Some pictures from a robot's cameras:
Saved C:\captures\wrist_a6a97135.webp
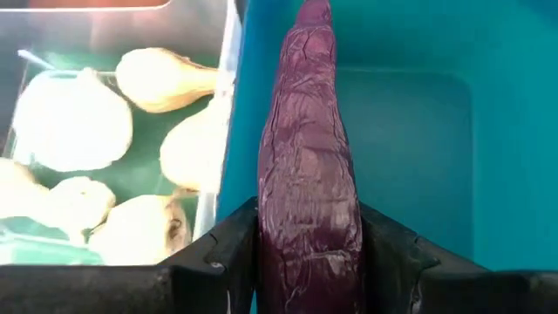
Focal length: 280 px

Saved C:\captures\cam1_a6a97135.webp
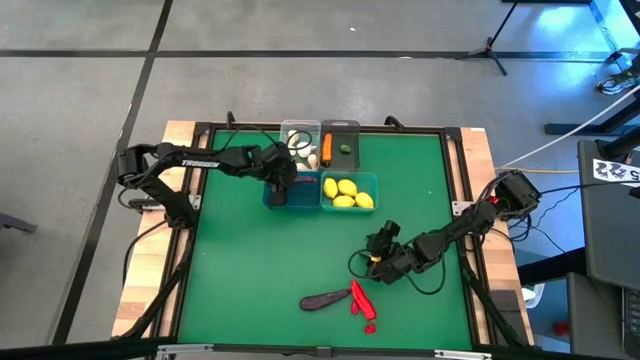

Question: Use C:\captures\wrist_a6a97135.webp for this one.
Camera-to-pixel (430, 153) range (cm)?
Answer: Around 15.7 cm.

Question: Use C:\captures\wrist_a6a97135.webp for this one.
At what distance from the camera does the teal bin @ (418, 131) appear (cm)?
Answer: Around 16.0 cm.

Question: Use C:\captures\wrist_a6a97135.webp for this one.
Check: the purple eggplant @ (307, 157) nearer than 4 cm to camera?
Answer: No.

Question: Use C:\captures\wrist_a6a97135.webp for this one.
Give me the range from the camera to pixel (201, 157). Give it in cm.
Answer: Around 13.8 cm.

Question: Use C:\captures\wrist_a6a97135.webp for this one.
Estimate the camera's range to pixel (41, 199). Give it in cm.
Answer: Around 15.9 cm.

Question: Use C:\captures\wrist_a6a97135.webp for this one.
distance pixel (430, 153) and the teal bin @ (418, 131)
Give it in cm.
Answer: Around 1.4 cm.

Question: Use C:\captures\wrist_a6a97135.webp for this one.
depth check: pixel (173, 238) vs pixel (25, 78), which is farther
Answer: Pixel (25, 78).

